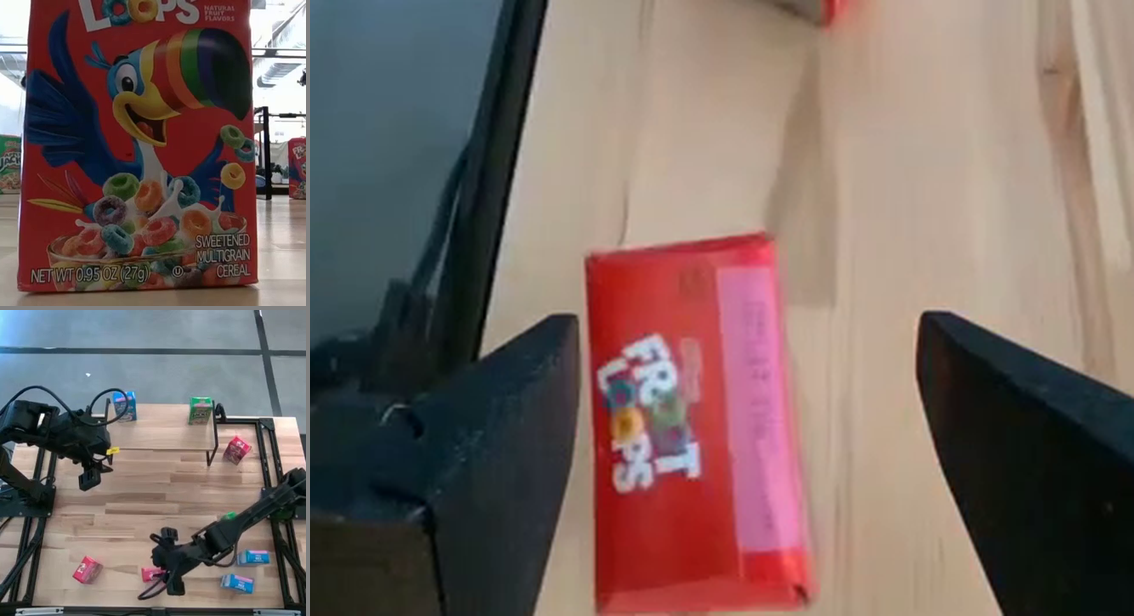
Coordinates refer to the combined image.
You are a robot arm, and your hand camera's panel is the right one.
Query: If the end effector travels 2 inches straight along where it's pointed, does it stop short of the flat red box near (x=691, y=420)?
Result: No
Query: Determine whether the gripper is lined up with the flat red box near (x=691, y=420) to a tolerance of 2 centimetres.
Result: No
